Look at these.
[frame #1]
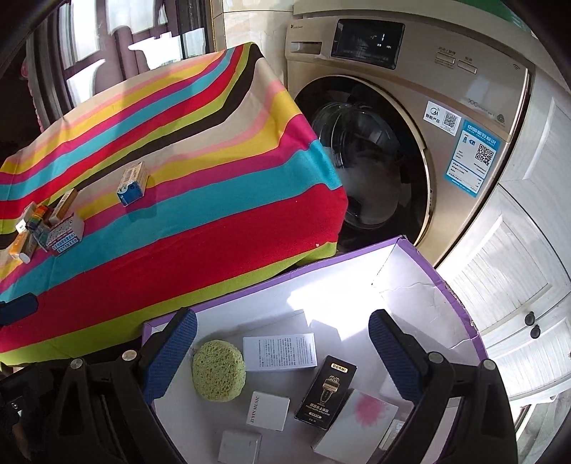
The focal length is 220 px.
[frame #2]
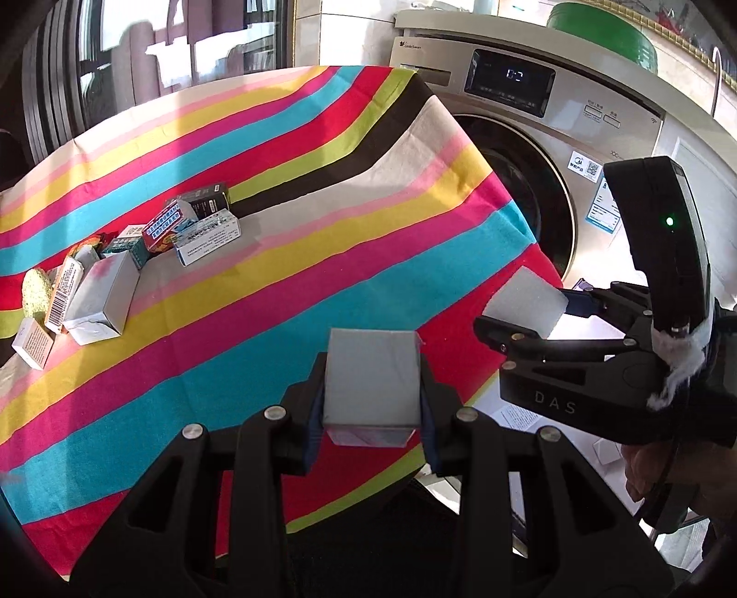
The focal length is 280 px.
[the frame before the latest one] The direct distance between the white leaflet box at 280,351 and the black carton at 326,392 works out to 2.8 inches.
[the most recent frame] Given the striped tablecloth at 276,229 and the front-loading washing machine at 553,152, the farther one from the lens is the front-loading washing machine.
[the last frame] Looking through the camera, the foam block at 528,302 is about 6.5 inches away.
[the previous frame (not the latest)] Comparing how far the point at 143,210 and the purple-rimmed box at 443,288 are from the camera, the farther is the point at 143,210.
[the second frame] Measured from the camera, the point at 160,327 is 7.4 inches away.
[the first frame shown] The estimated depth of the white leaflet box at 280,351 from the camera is 8.9 inches.
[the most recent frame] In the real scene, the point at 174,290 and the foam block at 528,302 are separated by 11.4 inches, point to point.
